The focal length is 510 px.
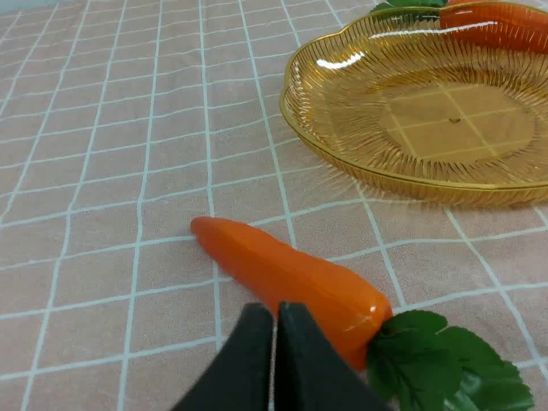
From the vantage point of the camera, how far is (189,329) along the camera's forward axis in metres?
0.262

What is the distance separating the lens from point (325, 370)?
0.278 feet

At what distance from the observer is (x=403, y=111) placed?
385mm

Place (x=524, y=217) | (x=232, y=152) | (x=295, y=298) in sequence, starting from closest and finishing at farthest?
(x=295, y=298) → (x=524, y=217) → (x=232, y=152)

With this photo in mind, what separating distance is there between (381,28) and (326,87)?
7.0 centimetres

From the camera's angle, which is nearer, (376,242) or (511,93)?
(376,242)

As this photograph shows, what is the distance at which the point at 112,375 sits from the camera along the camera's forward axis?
0.246 metres

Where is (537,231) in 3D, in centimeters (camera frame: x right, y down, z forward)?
(14.3, 1.4, 28.5)

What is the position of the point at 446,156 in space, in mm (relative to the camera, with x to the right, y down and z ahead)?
(113, -32, 343)

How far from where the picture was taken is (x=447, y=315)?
24.9 centimetres

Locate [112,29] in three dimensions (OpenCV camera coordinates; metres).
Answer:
(-0.180, -0.196, 0.575)

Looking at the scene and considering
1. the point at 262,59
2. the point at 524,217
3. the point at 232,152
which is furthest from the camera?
the point at 262,59

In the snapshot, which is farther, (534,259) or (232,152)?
(232,152)

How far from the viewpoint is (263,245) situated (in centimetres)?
26.5

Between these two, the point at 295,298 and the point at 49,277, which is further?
the point at 49,277

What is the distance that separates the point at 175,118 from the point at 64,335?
0.206 meters

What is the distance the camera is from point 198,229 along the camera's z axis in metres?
0.303

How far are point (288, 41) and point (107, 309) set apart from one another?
325mm

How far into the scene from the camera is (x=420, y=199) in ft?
1.018

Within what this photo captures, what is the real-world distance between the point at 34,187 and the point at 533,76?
1.226 feet

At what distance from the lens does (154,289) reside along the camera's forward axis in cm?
28.4

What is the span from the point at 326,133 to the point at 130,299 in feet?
0.580

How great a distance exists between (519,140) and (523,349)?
16.7cm
